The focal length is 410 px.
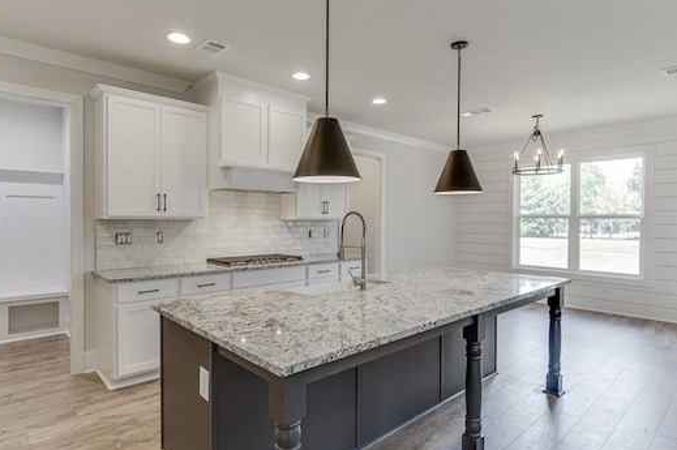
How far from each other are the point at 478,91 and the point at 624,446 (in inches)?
127

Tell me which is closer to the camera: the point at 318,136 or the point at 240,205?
the point at 318,136

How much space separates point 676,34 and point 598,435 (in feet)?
9.15

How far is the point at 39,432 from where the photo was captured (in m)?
2.45

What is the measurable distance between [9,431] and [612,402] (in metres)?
4.08

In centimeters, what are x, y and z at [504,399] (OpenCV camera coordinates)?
(122, 129, 308)

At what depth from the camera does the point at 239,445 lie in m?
1.76

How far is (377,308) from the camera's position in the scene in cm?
207

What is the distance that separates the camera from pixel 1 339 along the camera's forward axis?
414 cm

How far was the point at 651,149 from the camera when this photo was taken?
18.1ft

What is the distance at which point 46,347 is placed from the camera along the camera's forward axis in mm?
4037

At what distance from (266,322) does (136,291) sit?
73.9 inches

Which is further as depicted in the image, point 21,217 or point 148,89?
point 21,217

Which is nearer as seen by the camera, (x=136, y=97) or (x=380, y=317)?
(x=380, y=317)

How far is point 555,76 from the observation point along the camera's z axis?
12.6 feet

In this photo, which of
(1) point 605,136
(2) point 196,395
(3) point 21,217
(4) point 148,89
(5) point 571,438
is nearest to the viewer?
(2) point 196,395

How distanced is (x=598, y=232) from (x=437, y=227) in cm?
228

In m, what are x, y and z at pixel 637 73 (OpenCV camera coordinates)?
(2.69, -1.37, 3.79)

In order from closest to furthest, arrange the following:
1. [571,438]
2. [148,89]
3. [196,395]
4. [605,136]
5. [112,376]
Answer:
[196,395] < [571,438] < [112,376] < [148,89] < [605,136]

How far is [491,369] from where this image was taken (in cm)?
351

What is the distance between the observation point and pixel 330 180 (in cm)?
241

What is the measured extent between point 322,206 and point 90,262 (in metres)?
2.52

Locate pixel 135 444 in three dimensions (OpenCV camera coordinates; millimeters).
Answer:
(-1208, 1297, 2365)
